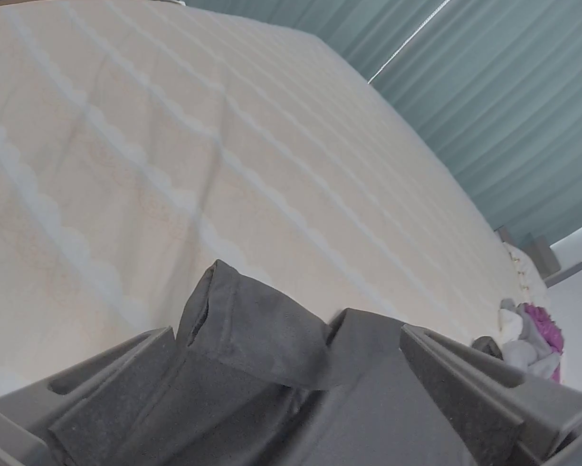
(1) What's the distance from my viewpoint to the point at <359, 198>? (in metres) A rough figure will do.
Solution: 0.33 m.
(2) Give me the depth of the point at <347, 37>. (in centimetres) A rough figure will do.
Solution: 110 cm.
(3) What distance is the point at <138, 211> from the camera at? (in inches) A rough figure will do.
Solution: 6 in.
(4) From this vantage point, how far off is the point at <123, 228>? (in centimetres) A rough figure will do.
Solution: 13 cm.
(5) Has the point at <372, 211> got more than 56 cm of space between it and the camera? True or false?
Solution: False.
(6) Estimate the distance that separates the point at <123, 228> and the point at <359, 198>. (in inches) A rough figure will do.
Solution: 11 in.
